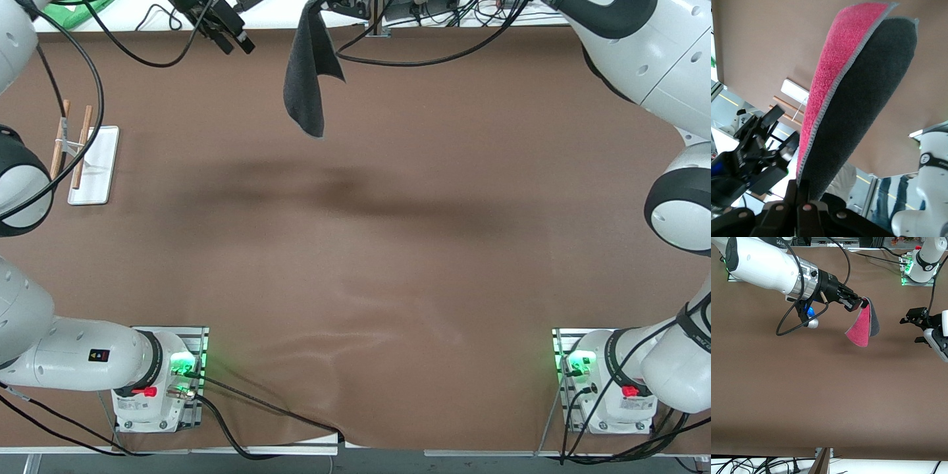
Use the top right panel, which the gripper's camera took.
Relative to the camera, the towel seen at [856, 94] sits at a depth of 208 millimetres.
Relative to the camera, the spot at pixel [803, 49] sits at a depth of 739 millimetres.
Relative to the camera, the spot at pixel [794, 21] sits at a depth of 658 millimetres.
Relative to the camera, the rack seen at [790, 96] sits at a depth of 1004 millimetres.
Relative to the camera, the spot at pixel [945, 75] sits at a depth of 616 millimetres.
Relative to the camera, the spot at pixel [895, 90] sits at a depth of 737 millimetres.
